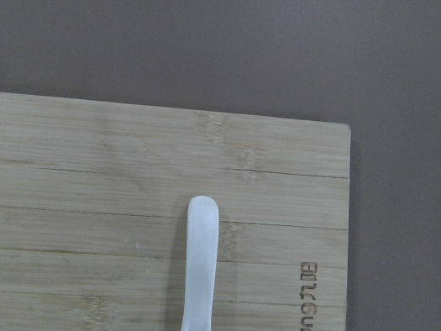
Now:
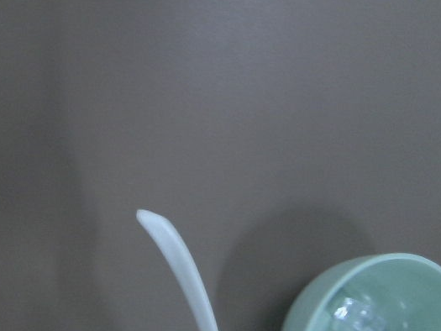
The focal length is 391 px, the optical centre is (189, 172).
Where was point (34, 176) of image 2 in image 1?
out of view
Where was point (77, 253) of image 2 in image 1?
out of view
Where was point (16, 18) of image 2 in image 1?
out of view
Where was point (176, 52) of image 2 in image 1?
out of view
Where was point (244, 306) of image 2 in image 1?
out of view
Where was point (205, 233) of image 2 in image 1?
out of view
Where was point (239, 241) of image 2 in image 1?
out of view
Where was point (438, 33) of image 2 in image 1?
out of view
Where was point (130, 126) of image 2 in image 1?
out of view
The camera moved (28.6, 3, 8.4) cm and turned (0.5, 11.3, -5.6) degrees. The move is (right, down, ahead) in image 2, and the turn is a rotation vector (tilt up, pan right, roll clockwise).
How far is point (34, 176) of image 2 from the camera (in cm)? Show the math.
Match in image 1: out of view, so can't triangulate
Depth ≈ 22.1 cm
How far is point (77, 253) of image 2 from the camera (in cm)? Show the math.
Match in image 1: out of view, so can't triangulate
Depth ≈ 22.4 cm
